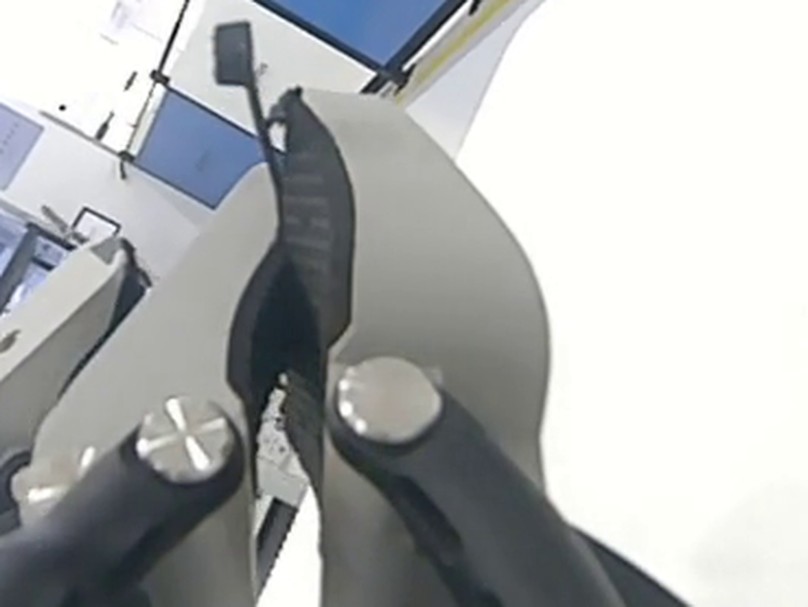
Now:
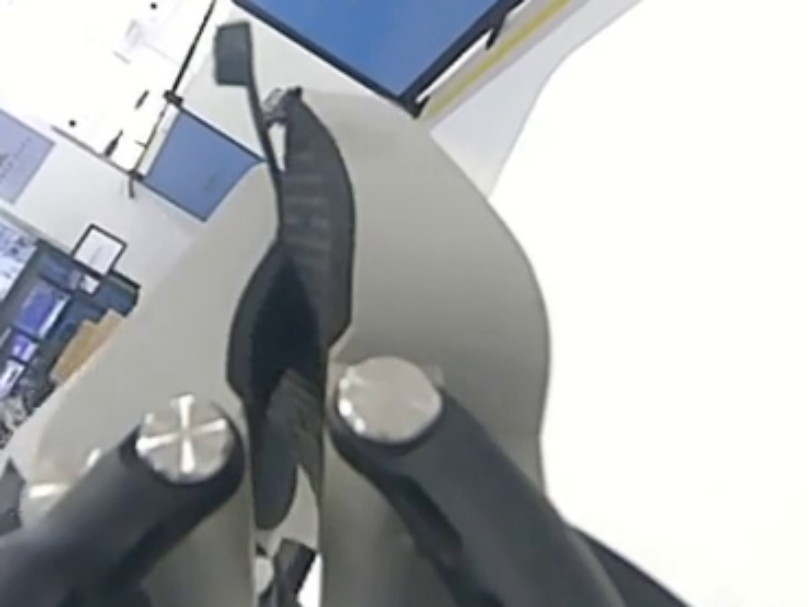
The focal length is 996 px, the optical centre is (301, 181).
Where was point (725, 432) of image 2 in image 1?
[674, 369]
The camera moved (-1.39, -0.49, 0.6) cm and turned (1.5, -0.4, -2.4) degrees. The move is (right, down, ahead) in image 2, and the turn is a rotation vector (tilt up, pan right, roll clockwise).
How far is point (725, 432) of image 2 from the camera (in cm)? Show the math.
In image 1: (674, 369)
Lens distortion: small
Corrected for the turn = (674, 369) rotated by (-1.5, 0.4, 2.4) degrees = (675, 412)
Shift in x = 675 - 725 = -50 px
Pixels from centre = 675 - 301 = 374 px
Depth = (focal length * move right - pixels from centre * move ahead) / shift = (996 * (-1.39) - 374 * 0.6) / (-50) = (-1384.44 - 224.4) / (-50) = -1608.84 / (-50) = 32.2 cm
